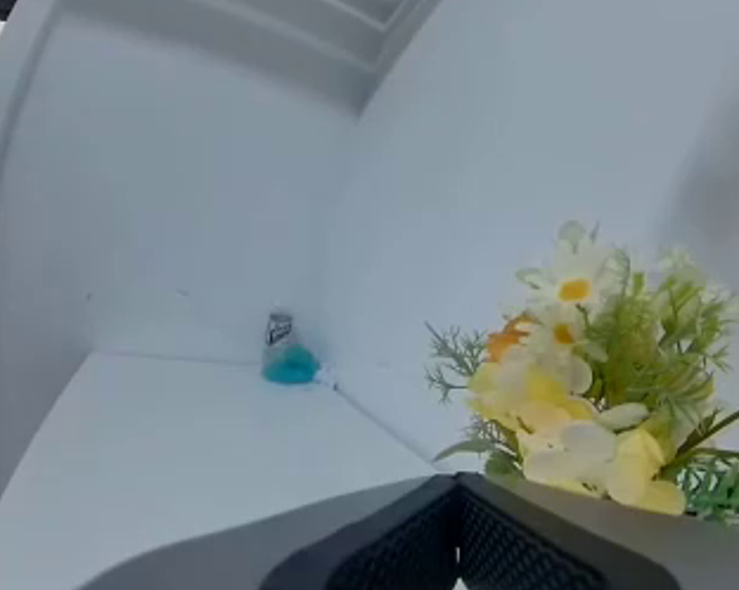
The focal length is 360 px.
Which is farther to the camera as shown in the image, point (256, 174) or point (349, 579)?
point (256, 174)

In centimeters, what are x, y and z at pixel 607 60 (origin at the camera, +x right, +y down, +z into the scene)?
(31.9, -33.8, 37.6)

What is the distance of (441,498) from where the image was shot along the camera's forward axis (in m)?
0.090

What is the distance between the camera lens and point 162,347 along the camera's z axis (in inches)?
35.82

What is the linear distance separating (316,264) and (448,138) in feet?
1.798

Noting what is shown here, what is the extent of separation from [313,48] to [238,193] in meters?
0.438

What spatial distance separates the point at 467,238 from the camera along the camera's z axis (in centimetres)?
58.0

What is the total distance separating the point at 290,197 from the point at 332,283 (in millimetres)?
261

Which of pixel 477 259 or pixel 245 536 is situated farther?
pixel 477 259

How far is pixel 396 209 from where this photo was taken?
769mm

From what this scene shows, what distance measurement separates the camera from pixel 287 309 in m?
1.039

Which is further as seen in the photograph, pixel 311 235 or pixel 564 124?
pixel 311 235

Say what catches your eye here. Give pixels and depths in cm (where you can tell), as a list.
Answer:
- small blue bottle [292, 349]: 103.8 cm
- flowers [631, 380]

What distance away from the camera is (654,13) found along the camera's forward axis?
0.312m

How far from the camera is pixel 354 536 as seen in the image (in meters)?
0.074

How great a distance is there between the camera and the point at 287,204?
3.204ft

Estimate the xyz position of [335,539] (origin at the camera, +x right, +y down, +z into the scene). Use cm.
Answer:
(-1.0, 5.5, 7.4)
